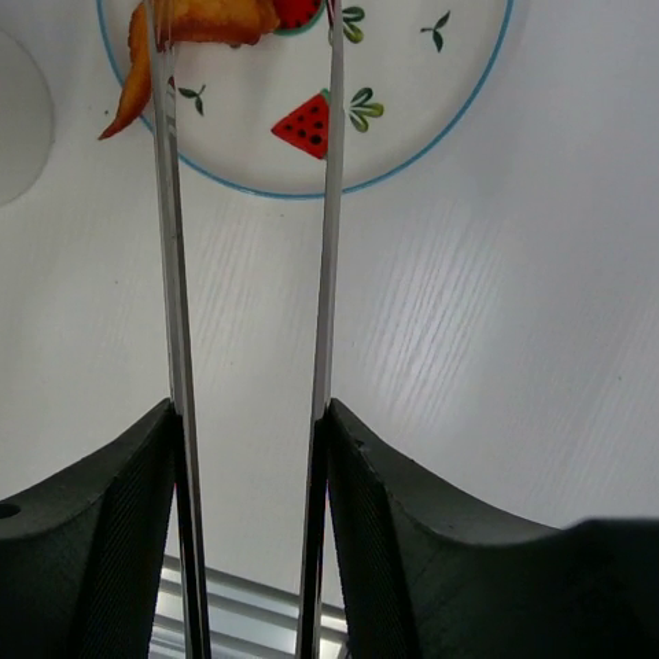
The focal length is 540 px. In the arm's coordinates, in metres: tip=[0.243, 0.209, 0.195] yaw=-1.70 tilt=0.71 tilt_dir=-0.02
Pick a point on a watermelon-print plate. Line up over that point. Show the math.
Watermelon-print plate: at (419, 55)
Spot straight below the gripper: (279, 319)
Gap right in the picture ≈ 0.070 m
Gap up in the picture ≈ 0.141 m
Picture right, in the arm's axes = (cos(yaw), sin(yaw)) = (cos(-1.70), sin(-1.70)) = (-0.129, -0.992)
Picture up, in the arm's axes = (-sin(yaw), cos(yaw)) = (0.992, -0.129)
Move = gap right × picture right + gap up × picture up = 0.070 × (-0.129, -0.992) + 0.141 × (0.992, -0.129) = (0.131, -0.088) m
Goal = tip + move = (0.243, 0.209) + (0.131, -0.088) = (0.374, 0.121) m
Distance to move = √(0.131² + (-0.088)²) = 0.158 m
Lined up before moving (within 0.02 m)? 0.158 ≥ 0.02, so no
